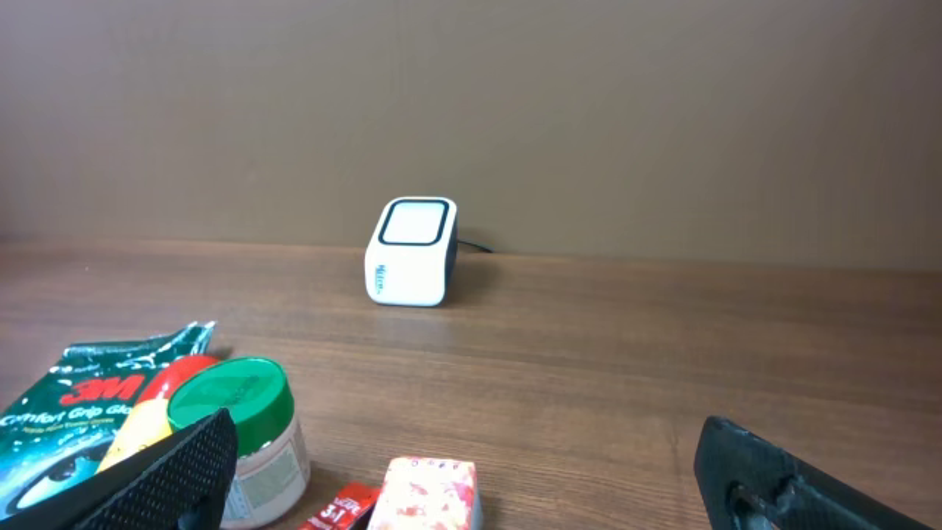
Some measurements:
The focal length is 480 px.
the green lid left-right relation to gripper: Left
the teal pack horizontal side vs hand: Left
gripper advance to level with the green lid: 15.3 centimeters
